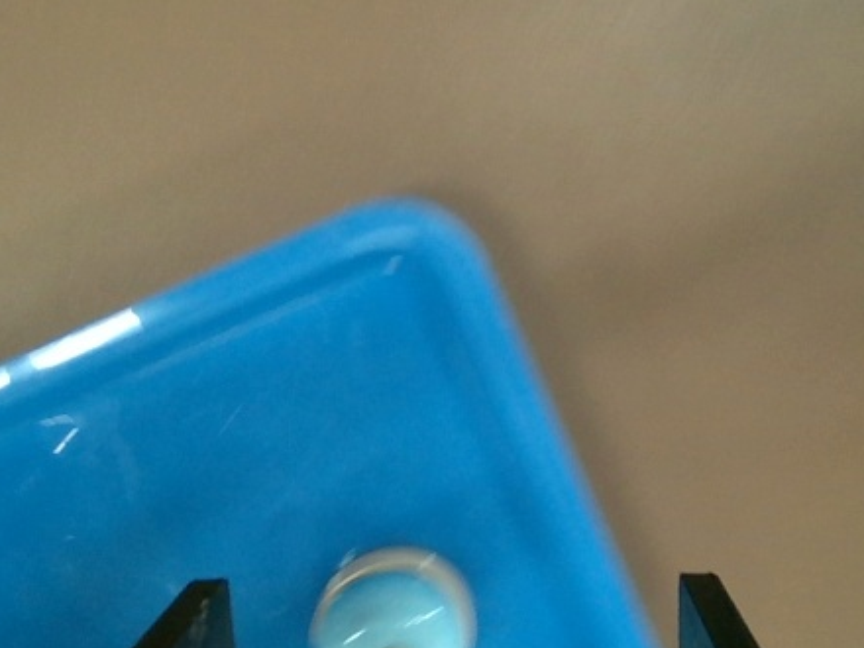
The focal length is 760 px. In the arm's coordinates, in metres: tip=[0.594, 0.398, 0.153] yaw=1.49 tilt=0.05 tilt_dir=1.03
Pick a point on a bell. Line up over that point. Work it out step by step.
Bell: at (391, 633)
Going straight down, the gripper lands at: (458, 407)
Error right in the image ≈ -0.027 m
Error up in the image ≈ -0.078 m
Image right, in the arm's axes = (cos(yaw), sin(yaw)) = (cos(1.49), sin(1.49)) = (0.081, 0.997)
Image up, in the arm's axes = (-sin(yaw), cos(yaw)) = (-0.997, 0.081)
Move = error right * image right + error up * image up = -0.027 * (0.081, 0.997) + (-0.078) * (-0.997, 0.081) = (0.076, -0.033) m
New position = tip + move = (0.594, 0.398) + (0.076, -0.033) = (0.670, 0.365) m
Distance to move = sqrt(0.076^2 + (-0.033)^2) = 0.083 m
Already lined up (within 0.02 m)? 0.083 >= 0.02, so no
